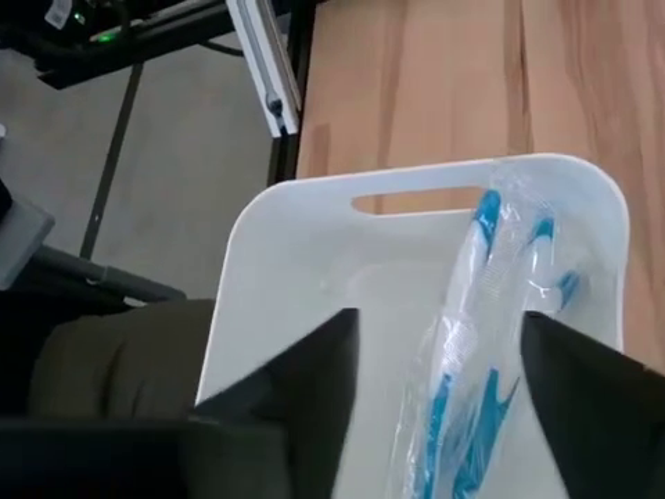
How far should I advance the hand so its fingertips are level with the white bin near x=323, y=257? I need it in mm.
Answer: Around 94 millimetres
How far across, left or right, is the white bin from the jaws? I need it in mm.
Answer: 45 millimetres to the left
